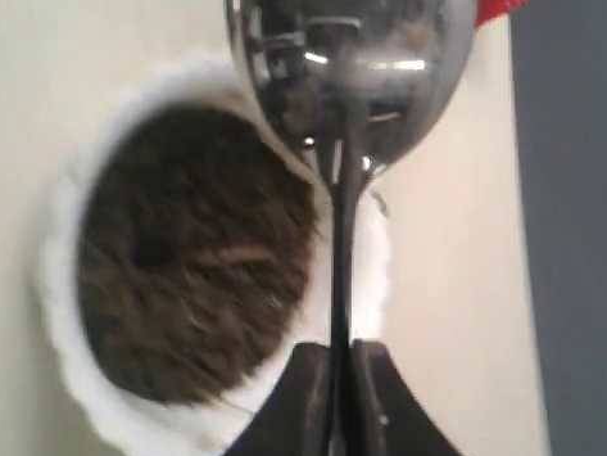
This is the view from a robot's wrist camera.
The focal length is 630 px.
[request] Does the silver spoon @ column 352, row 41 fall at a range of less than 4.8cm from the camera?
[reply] No
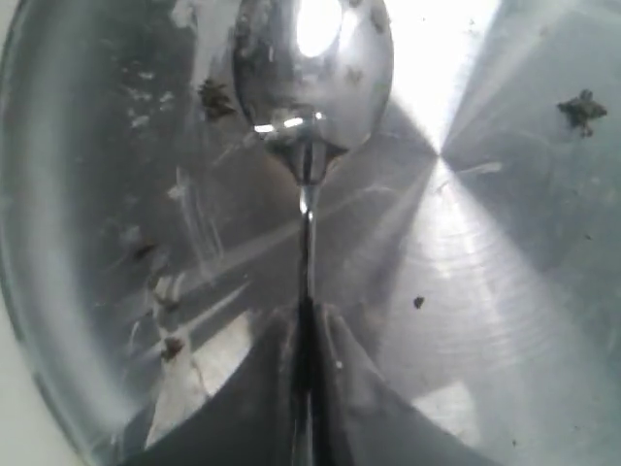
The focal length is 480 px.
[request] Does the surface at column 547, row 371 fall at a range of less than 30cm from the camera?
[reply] Yes
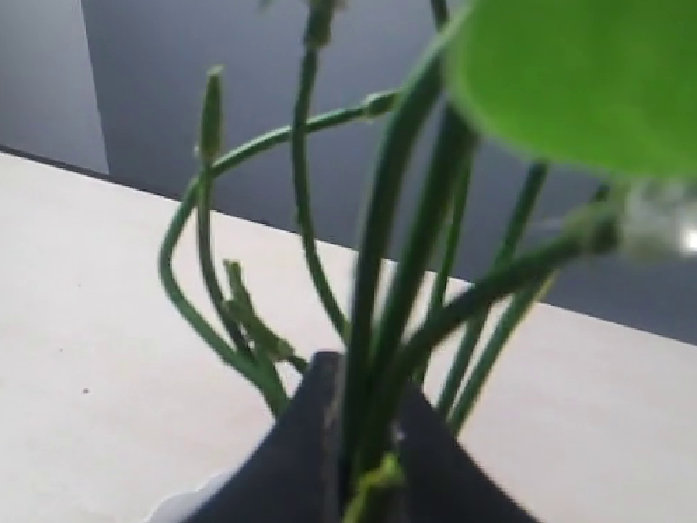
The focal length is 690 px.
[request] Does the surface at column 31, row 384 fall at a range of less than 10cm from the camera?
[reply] No
